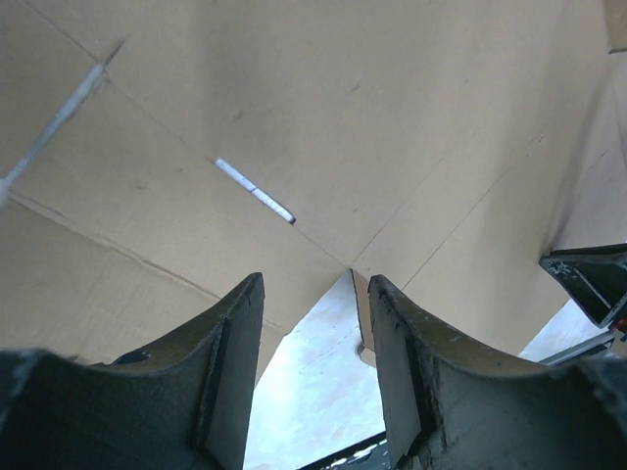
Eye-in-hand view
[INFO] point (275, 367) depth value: 0.278m
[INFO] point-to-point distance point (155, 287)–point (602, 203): 0.432m
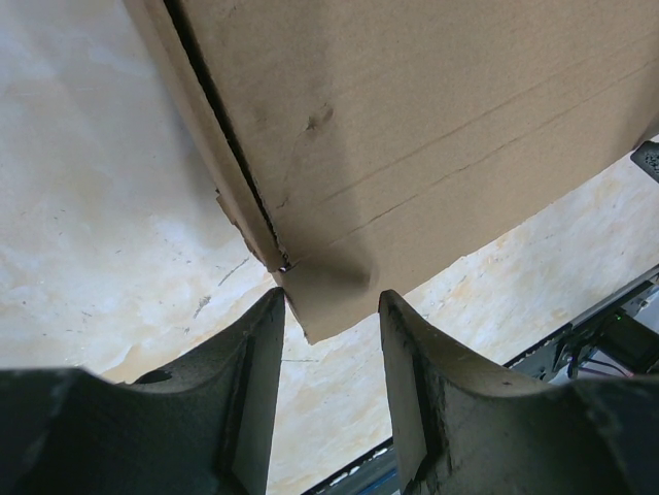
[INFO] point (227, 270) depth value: 0.190m
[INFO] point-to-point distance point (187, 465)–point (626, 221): 0.494m
